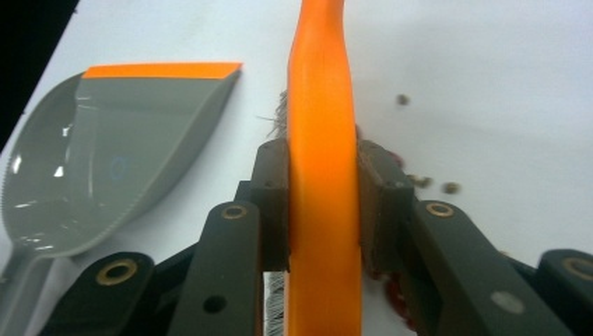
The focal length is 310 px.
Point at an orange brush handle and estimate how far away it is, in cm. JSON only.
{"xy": [322, 312], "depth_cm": 7.5}
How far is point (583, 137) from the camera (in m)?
0.116
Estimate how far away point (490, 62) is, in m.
0.139
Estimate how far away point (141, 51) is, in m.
0.258
